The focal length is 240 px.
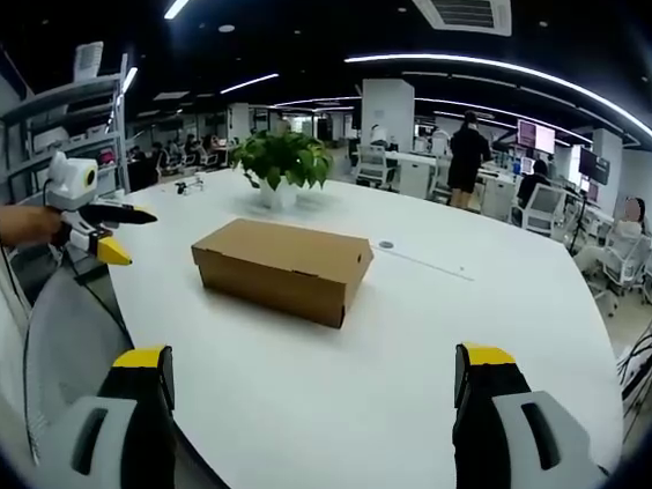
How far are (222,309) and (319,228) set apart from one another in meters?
0.413

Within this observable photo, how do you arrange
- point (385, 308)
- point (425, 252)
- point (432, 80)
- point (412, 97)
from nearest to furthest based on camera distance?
point (385, 308) < point (425, 252) < point (432, 80) < point (412, 97)

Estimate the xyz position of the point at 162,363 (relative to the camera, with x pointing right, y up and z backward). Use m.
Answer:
(-0.068, -0.051, -0.077)

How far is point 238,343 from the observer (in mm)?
326

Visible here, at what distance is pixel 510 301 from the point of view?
410 millimetres

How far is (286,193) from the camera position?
0.871 metres

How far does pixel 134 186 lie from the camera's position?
2.063 metres

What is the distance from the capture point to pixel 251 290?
1.317 ft

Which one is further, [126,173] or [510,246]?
[126,173]

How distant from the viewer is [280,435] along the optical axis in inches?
8.05

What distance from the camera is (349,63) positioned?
3.933 meters

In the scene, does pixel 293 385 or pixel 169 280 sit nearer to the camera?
pixel 293 385

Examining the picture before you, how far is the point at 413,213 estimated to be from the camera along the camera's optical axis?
2.950 feet

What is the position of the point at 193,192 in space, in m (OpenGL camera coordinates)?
(-0.725, 0.287, -1.178)

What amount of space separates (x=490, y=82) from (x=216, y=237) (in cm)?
583.3

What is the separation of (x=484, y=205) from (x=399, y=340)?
9.636 feet

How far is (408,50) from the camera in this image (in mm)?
2980

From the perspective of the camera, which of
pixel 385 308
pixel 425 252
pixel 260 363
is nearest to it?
pixel 260 363

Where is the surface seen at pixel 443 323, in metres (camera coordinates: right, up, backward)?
(0.205, -0.136, -0.373)

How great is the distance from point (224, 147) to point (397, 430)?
648.8cm

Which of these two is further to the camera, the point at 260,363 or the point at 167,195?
the point at 167,195

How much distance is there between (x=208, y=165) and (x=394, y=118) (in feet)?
15.470

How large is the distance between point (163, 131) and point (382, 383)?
722.9 cm
